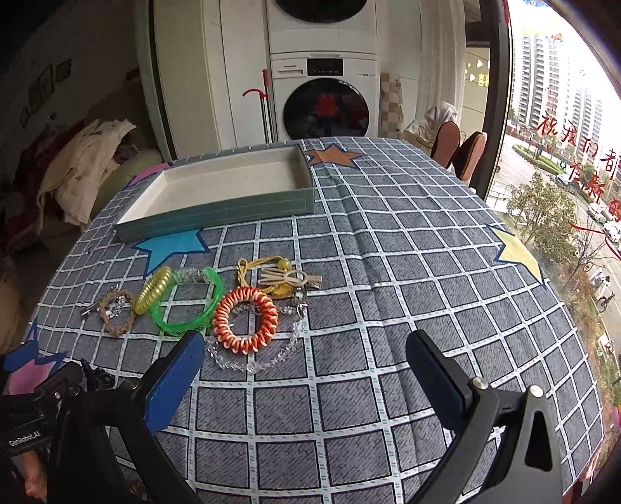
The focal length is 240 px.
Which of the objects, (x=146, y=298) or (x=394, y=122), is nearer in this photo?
(x=146, y=298)

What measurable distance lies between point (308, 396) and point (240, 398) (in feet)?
0.153

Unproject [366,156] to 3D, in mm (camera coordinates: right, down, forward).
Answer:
(131, -228, 454)

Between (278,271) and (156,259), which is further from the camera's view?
(156,259)

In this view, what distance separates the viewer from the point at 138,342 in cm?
17.2

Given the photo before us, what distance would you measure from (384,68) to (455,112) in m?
0.557

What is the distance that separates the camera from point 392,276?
0.216m

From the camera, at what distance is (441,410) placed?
0.065 meters

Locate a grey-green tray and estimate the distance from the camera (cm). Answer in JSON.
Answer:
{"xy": [217, 216], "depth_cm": 28.2}

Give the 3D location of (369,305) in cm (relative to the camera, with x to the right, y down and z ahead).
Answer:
(5.5, 3.4, 19.3)

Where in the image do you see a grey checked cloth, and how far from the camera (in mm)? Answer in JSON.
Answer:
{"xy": [388, 271], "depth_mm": 221}

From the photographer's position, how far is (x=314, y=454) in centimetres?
11.4

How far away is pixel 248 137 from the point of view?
130.3cm

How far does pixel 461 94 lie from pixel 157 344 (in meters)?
1.471

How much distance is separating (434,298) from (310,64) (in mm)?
1358

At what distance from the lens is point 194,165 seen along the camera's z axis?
1.377 ft

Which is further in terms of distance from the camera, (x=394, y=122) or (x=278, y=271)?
(x=394, y=122)

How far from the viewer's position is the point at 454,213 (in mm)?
293

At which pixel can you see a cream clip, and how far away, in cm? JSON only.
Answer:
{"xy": [285, 277], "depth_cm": 20.9}

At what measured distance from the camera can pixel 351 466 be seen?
105 millimetres
